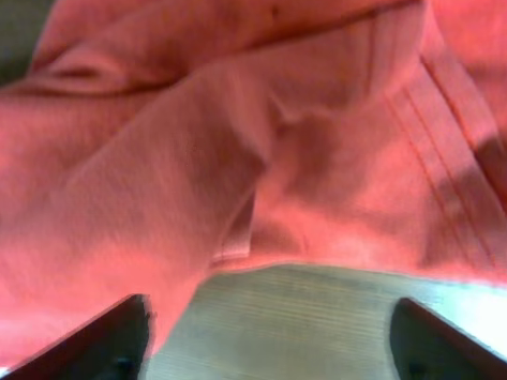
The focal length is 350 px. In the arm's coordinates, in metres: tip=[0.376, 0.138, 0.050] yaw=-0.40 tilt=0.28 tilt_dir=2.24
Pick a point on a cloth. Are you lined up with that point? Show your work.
Cloth: pixel (230, 133)
Spot straight below the gripper: (301, 232)
Offset right in the image ≈ -0.026 m
Offset up in the image ≈ 0.042 m
Image right, in the arm's axes = (cos(yaw), sin(yaw)) = (cos(-0.40), sin(-0.40)) = (0.921, -0.389)
Image up, in the arm's axes = (-sin(yaw), cos(yaw)) = (0.389, 0.921)
Move = offset right · image right + offset up · image up = -0.026 · (0.921, -0.389) + 0.042 · (0.389, 0.921) = (-0.008, 0.049) m
New position = tip + move = (0.376, 0.138) + (-0.008, 0.049) = (0.368, 0.187) m
Distance to move = √((-0.008)² + 0.049²) = 0.050 m
Lined up (within 0.02 m)? 0.050 ≥ 0.02, so no
